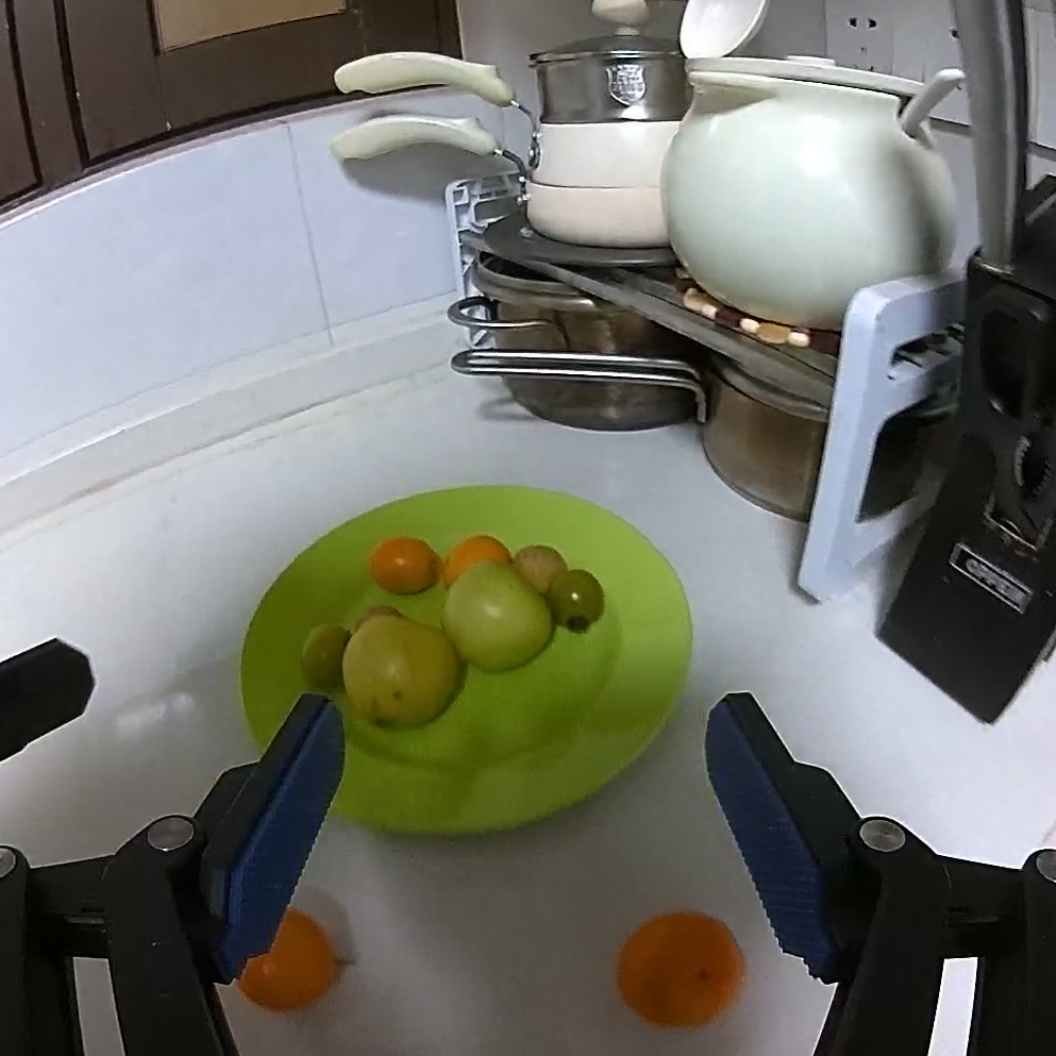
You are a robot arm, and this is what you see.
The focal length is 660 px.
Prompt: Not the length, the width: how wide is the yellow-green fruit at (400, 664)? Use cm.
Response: 5.0

